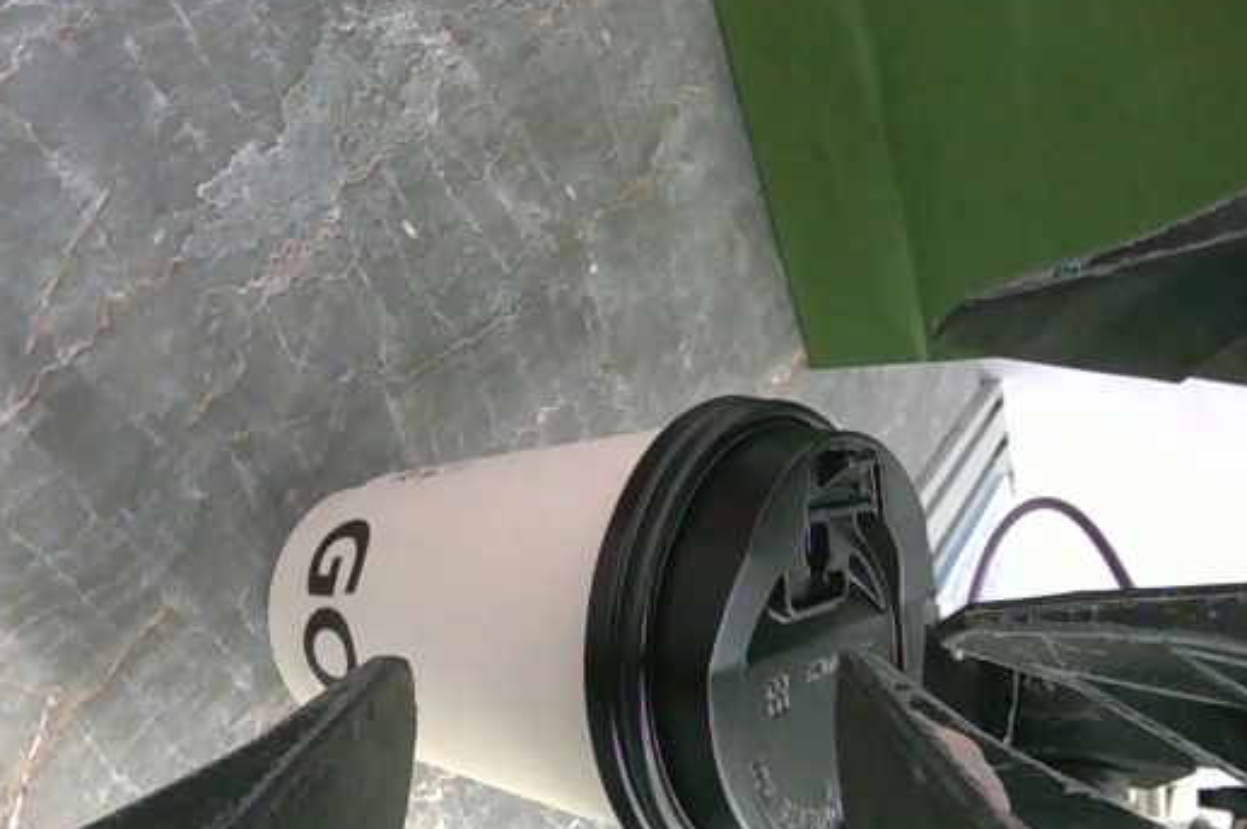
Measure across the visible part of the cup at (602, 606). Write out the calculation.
Physical span ≈ 7.7 cm
Endpoints: (518, 793), (693, 409)
Apparent span = √((693 − 518)² + (793 − 409)²) = 422 px
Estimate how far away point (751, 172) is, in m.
0.421
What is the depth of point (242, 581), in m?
0.229
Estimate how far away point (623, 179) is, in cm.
34.6
